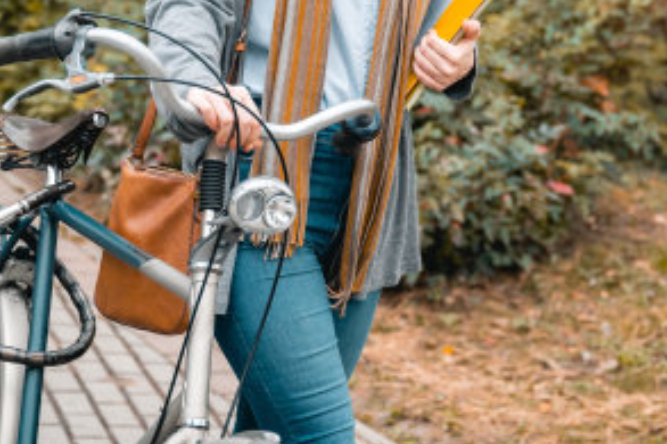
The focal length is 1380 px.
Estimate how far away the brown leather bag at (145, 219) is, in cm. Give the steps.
Opposite edges: (150, 102), (125, 327)
Physical size ≈ 36.4 cm
Apparent size = sqrt((150 - 125)^2 + (327 - 102)^2) = 226 px
Distance = focal length * physical size / apparent size = 1380 * 36.4 / 226 = 222.3 cm
